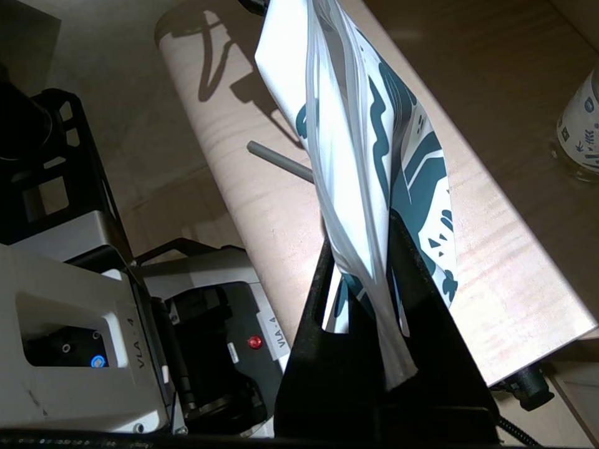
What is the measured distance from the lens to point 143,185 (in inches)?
51.49

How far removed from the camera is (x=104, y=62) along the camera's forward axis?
1526 mm

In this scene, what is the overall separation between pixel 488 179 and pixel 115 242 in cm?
45.3

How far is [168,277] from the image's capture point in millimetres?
927

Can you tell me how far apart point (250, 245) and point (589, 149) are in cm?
26.4

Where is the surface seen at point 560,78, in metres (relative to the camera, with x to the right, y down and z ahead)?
(0.229, -0.128, 0.335)

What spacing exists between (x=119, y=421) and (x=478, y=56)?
0.486 metres

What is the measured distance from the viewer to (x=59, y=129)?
598 millimetres

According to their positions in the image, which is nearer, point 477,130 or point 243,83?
point 477,130

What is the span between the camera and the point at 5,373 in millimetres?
288

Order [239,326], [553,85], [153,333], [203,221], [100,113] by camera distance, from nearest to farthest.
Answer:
1. [553,85]
2. [153,333]
3. [239,326]
4. [203,221]
5. [100,113]

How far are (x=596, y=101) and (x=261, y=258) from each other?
25.9 centimetres

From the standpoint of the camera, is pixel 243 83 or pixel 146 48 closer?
pixel 243 83

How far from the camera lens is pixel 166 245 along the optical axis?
0.978m

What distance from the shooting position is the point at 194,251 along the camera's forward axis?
0.953 metres

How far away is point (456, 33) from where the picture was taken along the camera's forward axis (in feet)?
1.221

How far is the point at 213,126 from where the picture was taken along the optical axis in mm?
389

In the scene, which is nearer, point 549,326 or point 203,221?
point 549,326

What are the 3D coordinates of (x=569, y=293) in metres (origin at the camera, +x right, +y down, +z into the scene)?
(0.195, 0.050, 0.277)

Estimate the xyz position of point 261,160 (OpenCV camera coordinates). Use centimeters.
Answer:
(-3.2, -5.7, 36.2)

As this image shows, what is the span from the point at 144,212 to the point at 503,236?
1158 millimetres

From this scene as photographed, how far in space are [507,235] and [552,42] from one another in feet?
0.631

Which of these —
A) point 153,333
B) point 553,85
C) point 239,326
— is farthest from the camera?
point 239,326
